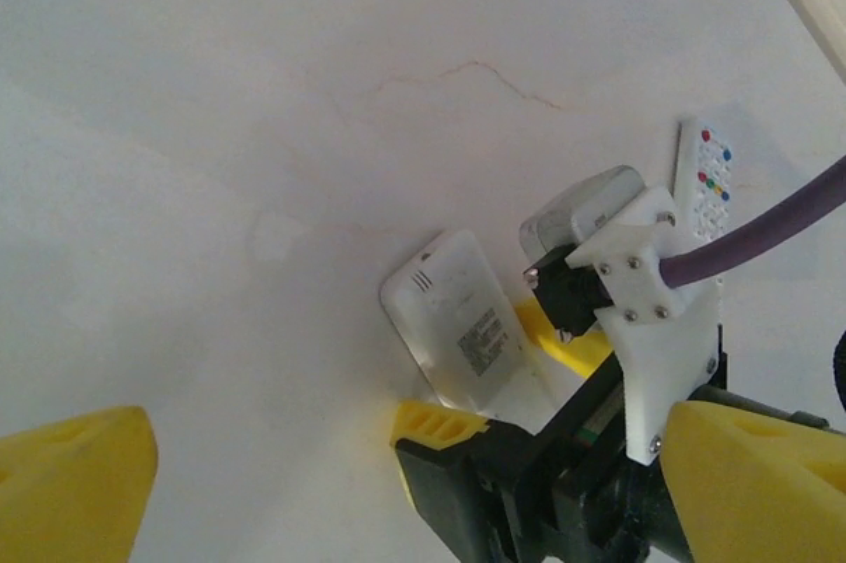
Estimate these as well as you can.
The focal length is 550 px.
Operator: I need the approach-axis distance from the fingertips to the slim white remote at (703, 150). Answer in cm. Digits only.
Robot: 29.2
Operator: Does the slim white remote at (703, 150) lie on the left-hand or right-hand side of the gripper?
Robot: right
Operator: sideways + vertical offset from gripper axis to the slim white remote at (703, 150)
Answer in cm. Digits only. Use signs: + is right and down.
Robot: [20.5, 4.3]
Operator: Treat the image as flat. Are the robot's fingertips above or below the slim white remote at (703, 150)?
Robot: below
